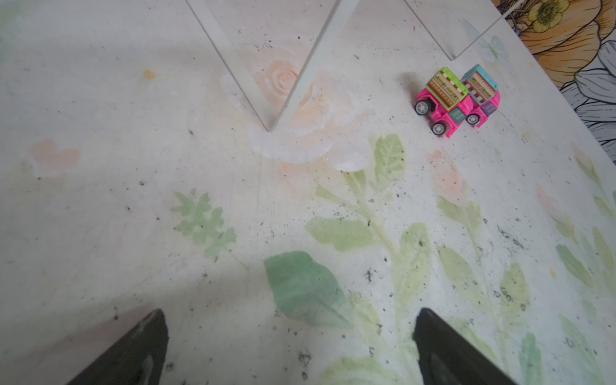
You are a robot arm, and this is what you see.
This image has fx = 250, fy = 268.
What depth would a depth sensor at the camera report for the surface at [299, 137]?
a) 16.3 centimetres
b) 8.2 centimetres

a)

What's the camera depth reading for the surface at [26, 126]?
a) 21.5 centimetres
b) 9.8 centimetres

b)

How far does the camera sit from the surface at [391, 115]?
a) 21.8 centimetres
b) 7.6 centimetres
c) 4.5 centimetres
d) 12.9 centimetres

a)

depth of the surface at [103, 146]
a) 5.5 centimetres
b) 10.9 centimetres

b)

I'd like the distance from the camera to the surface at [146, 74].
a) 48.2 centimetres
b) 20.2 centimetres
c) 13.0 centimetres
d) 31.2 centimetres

c)

